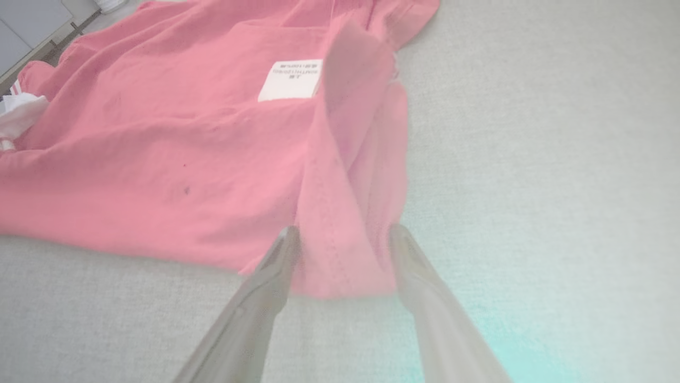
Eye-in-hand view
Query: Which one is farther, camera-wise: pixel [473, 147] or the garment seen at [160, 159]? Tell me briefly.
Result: Looks like the garment seen at [160, 159].
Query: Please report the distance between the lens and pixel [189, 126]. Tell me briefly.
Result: Maybe 12 cm.
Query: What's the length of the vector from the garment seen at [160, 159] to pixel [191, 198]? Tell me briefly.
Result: I get 3 cm.
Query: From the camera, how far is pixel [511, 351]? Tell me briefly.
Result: 8 cm, roughly.
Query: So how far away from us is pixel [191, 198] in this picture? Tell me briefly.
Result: 12 cm, roughly.
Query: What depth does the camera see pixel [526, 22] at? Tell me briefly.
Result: About 14 cm.
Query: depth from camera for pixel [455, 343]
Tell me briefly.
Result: Around 6 cm.
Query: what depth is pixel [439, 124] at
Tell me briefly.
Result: I'd estimate 11 cm.
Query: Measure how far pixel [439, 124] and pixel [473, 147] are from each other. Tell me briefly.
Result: It comes to 2 cm.
